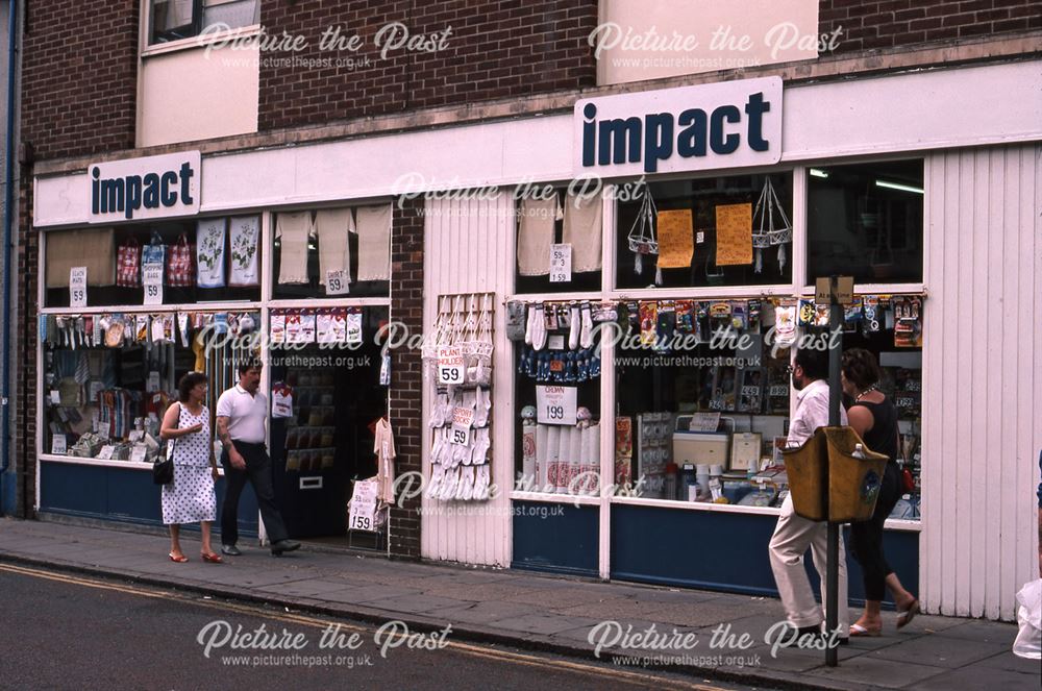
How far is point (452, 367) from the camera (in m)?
12.039
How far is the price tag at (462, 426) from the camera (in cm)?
1213.3
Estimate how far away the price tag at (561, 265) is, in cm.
1162.5
